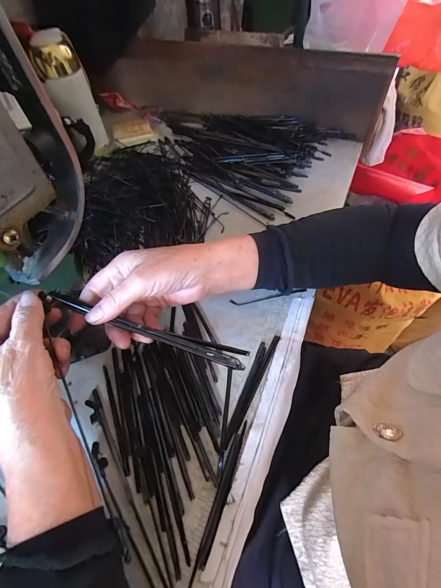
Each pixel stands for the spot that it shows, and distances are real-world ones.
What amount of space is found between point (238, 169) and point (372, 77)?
0.257 metres

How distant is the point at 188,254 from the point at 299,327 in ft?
0.456

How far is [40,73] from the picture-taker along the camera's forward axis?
42.6 cm

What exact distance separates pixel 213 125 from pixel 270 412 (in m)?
0.506

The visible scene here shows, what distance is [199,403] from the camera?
256 millimetres

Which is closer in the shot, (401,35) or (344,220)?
(344,220)

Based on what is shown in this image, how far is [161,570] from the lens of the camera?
19.5 cm

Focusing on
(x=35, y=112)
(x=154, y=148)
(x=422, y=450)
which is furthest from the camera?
(x=154, y=148)

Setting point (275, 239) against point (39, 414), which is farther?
point (275, 239)

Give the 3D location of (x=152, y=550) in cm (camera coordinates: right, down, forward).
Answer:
(-4.9, 18.2, 20.2)

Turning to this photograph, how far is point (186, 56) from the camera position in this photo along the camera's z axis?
1.734 ft

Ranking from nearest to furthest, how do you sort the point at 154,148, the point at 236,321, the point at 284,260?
the point at 284,260
the point at 236,321
the point at 154,148

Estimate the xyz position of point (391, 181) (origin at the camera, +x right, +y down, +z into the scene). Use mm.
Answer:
(382, -251, 634)

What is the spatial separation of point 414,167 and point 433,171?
0.180 feet

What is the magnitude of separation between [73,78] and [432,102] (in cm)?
138.5

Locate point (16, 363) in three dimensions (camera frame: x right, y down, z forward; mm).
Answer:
(-136, 46, 189)

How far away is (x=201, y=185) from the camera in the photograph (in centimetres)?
44.6

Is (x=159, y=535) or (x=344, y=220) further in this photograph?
(x=344, y=220)

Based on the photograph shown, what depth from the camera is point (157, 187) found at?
1.406 feet

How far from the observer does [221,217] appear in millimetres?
400

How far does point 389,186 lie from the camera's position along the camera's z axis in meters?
0.626

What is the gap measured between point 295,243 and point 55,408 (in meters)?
0.240

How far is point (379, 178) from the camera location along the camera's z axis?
66.3cm
